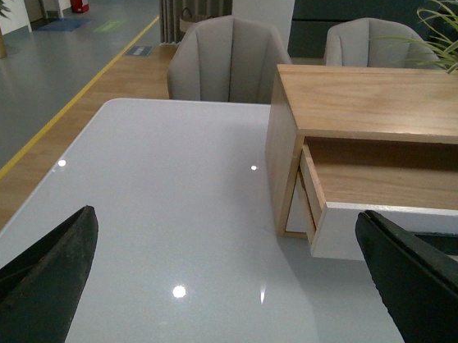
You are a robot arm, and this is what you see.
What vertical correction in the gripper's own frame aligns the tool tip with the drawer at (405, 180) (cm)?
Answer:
Shift 18.2 cm down.
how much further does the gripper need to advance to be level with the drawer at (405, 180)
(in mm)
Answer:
About 278 mm, forward only.
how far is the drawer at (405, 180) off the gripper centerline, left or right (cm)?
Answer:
Should be 27.3 cm to the right.
